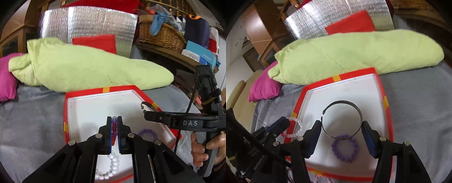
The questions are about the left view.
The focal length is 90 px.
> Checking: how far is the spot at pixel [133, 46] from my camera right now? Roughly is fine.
35 in
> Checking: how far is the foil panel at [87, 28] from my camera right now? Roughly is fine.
24 in
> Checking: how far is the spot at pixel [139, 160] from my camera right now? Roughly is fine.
2 in
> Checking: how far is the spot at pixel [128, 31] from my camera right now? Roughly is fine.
28 in
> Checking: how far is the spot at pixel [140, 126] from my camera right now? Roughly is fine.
9 in
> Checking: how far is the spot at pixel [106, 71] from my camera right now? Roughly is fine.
12 in
